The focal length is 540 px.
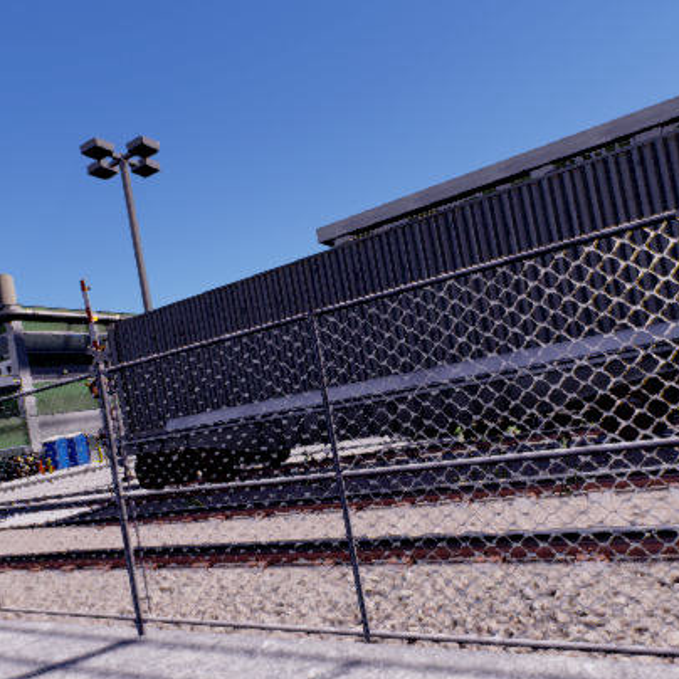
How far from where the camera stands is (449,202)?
26863 mm

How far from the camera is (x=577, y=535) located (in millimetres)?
3857

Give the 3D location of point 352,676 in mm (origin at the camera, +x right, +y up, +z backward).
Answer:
(70, -1998, -3009)

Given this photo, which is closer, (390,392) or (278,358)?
(390,392)

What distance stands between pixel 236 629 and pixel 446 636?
171 centimetres

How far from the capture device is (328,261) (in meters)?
9.60

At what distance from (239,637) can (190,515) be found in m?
4.61

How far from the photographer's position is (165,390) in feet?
37.5

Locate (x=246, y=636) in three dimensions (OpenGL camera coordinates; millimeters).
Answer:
(-707, -2237, -3825)

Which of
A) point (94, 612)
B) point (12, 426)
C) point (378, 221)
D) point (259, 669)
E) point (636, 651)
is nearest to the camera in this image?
point (636, 651)

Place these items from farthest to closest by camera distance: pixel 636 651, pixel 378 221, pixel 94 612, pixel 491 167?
1. pixel 378 221
2. pixel 491 167
3. pixel 94 612
4. pixel 636 651

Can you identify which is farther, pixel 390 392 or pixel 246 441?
pixel 246 441

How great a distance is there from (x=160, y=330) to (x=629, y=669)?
34.4 ft

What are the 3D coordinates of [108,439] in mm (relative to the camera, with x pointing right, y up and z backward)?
(-1901, -832, -4280)

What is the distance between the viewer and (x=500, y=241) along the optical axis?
8.30 m

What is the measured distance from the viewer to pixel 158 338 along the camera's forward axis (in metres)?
11.5

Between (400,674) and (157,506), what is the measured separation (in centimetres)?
926

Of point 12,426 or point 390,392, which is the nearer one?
point 390,392

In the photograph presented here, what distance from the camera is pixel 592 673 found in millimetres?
2677

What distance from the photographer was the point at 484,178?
25.3m

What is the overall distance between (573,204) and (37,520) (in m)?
12.5

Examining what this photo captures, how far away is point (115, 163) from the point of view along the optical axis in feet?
54.4

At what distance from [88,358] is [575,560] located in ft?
183
